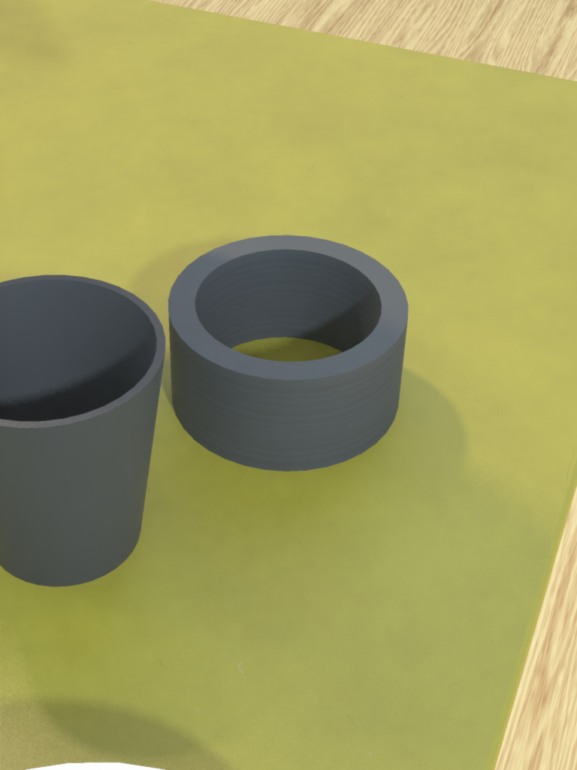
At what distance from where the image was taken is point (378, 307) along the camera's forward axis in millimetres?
547

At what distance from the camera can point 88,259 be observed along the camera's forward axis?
2.098 feet

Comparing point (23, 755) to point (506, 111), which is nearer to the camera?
point (23, 755)

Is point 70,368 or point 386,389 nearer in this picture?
point 70,368

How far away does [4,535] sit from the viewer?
1.525 feet

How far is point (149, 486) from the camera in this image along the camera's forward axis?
20.56 inches

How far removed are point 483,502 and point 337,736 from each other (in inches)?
4.93

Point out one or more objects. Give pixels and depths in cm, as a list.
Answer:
- cup (83, 458): 43.2 cm

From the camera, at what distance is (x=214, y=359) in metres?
0.508

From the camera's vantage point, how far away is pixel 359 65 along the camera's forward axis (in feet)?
2.632

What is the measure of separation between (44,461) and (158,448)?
0.376 feet

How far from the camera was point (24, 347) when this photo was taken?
486 millimetres

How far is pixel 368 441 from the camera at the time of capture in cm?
53.9

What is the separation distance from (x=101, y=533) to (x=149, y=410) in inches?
2.07

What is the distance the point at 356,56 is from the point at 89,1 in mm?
185

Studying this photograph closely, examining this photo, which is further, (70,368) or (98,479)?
(70,368)

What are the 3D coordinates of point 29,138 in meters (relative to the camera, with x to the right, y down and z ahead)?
(-0.142, -0.135, 0.725)

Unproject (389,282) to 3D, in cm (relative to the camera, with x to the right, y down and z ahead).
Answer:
(4.2, -4.3, 55.0)
